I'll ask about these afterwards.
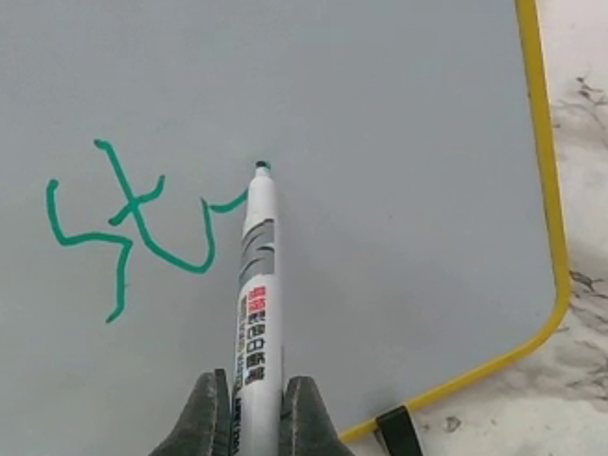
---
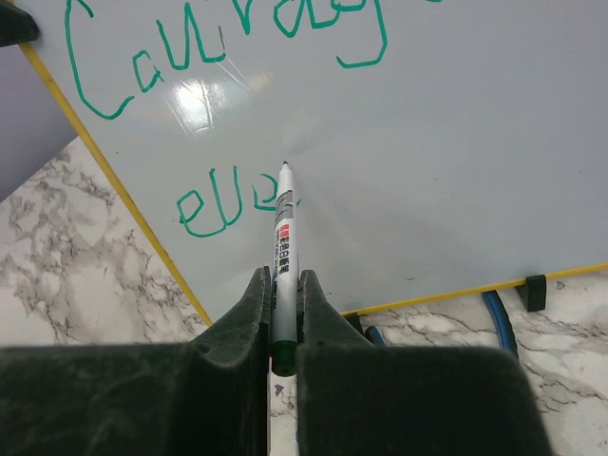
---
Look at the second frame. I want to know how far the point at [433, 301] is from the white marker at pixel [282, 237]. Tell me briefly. My estimate is 18.8 centimetres.
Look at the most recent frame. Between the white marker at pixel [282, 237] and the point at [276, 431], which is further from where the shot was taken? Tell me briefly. The farther one is the point at [276, 431].
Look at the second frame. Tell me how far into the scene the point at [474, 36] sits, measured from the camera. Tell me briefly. The depth is 18.9 centimetres.
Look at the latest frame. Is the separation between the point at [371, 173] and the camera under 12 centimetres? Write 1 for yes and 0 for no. 0
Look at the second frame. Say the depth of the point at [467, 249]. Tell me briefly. Estimated at 26.8 centimetres.
